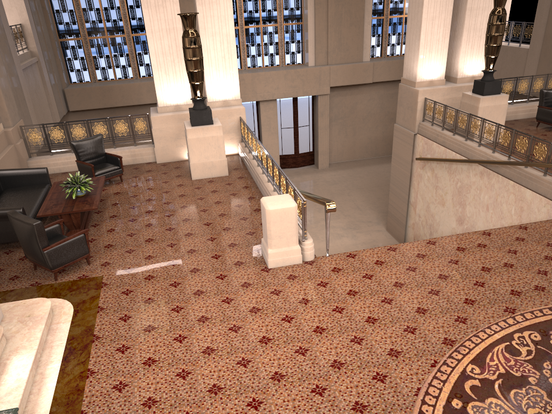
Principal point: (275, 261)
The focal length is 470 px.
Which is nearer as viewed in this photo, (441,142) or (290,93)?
(441,142)

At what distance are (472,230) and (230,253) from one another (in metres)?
5.52

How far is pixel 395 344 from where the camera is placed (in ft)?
15.1

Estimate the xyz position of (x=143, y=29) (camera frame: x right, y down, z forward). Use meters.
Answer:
(-4.32, -7.56, 15.50)

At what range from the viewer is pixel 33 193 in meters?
7.58

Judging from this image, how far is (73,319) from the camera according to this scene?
17.2ft

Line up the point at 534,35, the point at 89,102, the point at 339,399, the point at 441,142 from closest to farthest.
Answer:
the point at 339,399
the point at 441,142
the point at 534,35
the point at 89,102

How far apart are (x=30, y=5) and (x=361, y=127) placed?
37.9 feet

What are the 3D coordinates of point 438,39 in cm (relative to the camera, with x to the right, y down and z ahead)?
(358, -489, 1046)

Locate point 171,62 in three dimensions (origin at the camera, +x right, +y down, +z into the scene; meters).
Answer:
(-2.08, -3.97, 9.45)

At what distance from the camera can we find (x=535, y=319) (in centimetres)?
485

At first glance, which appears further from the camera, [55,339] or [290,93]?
[290,93]

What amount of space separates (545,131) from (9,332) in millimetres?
11153

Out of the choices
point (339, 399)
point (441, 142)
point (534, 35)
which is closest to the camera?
point (339, 399)

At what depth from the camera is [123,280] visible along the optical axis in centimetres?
591

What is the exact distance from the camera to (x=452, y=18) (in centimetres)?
1082

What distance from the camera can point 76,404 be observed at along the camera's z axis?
4.13 metres

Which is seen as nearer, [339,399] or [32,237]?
[339,399]

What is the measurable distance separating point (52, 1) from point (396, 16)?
454 inches

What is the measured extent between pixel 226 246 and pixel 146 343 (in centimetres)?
214

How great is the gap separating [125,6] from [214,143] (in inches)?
367

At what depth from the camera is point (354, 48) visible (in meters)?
16.7

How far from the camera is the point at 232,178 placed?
9.00m
